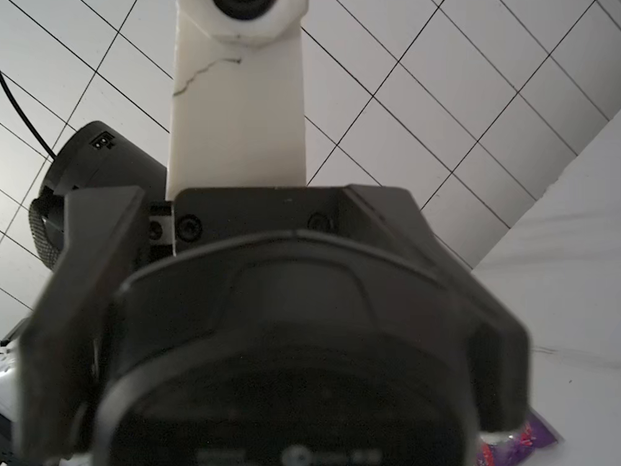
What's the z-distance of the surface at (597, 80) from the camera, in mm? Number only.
668
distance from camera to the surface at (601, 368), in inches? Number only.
15.8
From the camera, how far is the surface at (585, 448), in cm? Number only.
36.4
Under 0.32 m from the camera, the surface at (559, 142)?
No.
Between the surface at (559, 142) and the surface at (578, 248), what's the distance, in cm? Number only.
22.4
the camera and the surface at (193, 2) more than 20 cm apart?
No.
